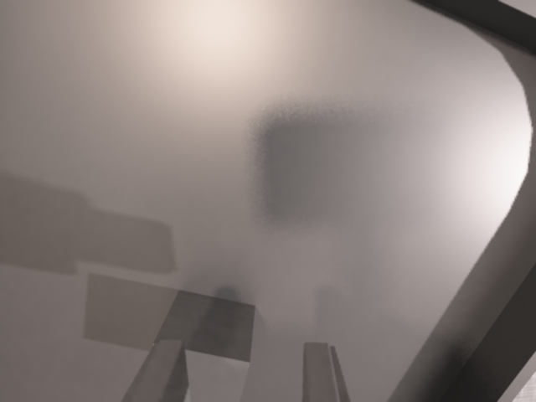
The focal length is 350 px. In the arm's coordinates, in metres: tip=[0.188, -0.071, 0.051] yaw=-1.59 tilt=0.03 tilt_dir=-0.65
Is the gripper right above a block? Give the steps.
Block: at (212, 343)
Spot straight below the gripper: (255, 278)
Offset right in the image ≈ -0.014 m
Offset up in the image ≈ -0.010 m
Image right, in the arm's axes = (cos(yaw), sin(yaw)) = (cos(-1.59), sin(-1.59)) = (-0.019, -1.000)
Image up, in the arm's axes = (-sin(yaw), cos(yaw)) = (1.000, -0.019)
Move = offset right · image right + offset up · image up = -0.014 · (-0.019, -1.000) + (-0.010) · (1.000, -0.019) = (-0.010, 0.014) m
New position = tip + move = (0.188, -0.071) + (-0.010, 0.014) = (0.178, -0.057) m
Length of the move = √((-0.010)² + 0.014²) = 0.017 m
Lined up (within 0.02 m)? 0.017 < 0.02, so yes
